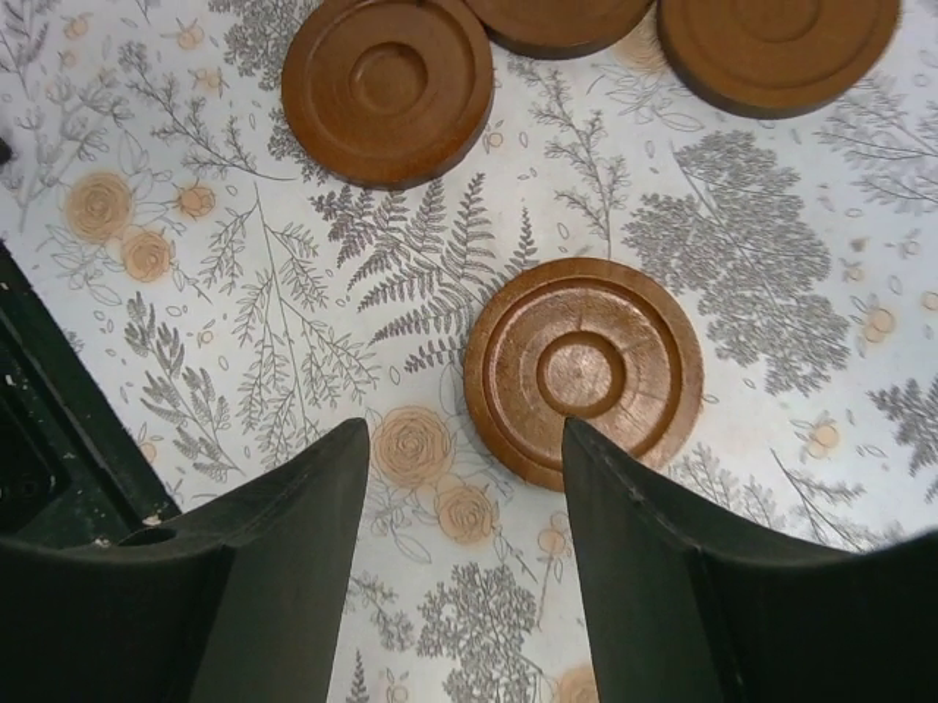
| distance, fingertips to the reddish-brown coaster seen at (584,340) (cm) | 13.7 |
